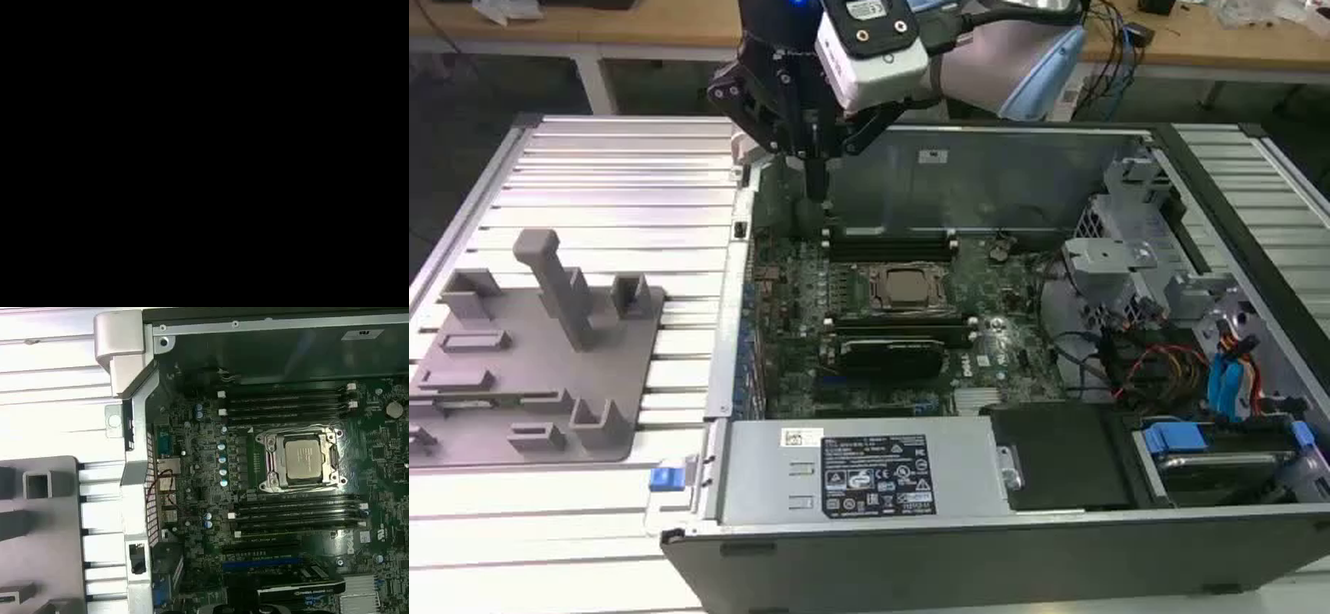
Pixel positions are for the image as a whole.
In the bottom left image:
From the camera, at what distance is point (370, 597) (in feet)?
1.09

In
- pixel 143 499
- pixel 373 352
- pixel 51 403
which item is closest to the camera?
pixel 143 499

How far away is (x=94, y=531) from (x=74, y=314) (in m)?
0.27

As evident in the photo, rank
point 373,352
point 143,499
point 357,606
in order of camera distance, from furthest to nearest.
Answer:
point 357,606, point 373,352, point 143,499

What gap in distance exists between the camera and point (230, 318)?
0.21 metres

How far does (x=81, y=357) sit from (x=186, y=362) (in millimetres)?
180

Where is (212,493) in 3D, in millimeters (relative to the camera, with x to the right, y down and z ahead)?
(10, 39, 355)

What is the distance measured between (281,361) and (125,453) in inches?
6.94

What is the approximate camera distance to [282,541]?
0.35 m

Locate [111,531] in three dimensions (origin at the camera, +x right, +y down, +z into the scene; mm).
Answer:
(-111, 86, 376)

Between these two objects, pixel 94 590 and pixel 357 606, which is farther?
pixel 94 590

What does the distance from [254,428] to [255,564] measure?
0.15 meters

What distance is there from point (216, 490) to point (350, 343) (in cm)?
20.0

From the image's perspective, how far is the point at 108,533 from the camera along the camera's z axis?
37.4 centimetres

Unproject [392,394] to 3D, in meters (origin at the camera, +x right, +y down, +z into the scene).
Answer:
(0.224, -0.079, 0.356)

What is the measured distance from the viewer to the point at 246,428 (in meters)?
0.36

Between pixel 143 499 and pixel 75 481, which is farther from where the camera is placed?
pixel 75 481

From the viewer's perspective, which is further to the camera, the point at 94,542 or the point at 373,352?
the point at 94,542

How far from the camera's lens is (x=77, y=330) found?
39.4 cm

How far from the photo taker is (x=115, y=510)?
37.6 cm

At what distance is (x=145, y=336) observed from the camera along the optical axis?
217 millimetres

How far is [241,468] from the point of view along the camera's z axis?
1.150 feet

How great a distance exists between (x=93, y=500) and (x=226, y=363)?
8.87 inches
